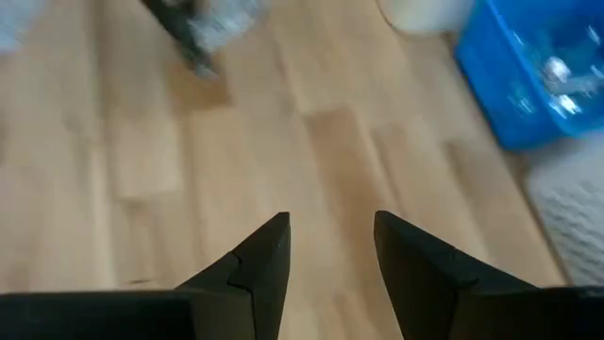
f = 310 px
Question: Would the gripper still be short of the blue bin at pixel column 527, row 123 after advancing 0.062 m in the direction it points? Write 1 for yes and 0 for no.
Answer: 1

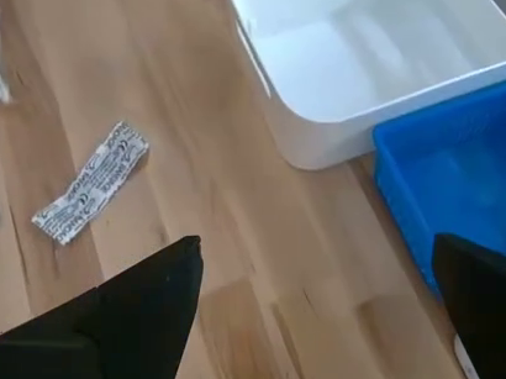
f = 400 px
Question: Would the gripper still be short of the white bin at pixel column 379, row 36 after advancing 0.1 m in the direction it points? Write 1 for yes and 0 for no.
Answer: 1

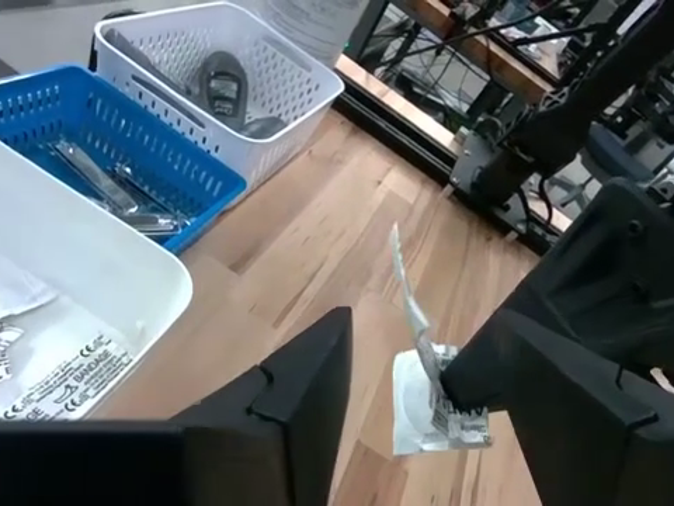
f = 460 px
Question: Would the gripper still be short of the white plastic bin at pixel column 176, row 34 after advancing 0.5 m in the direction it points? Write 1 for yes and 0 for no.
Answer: 0

